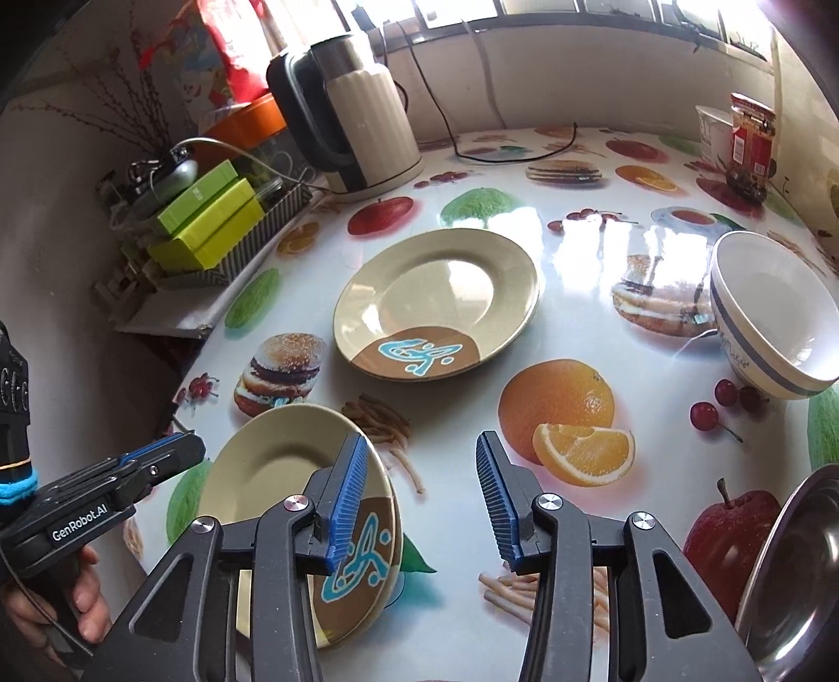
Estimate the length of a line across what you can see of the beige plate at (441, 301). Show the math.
True span ≈ 14.4 cm
Opposite edges: (334, 333), (536, 275)
Apparent span = √((536 − 334)² + (333 − 275)²) = 210 px
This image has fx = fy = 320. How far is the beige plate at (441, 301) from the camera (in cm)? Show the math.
Depth = focal length × true span / apparent span = 320 × 14.4 / 210 = 21.9 cm
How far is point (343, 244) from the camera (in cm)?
33.6
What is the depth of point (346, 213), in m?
0.39
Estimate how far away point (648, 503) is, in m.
0.12
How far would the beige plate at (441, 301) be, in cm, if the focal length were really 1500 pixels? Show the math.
Depth = focal length × true span / apparent span = 1500 × 14.4 / 210 = 102.9 cm
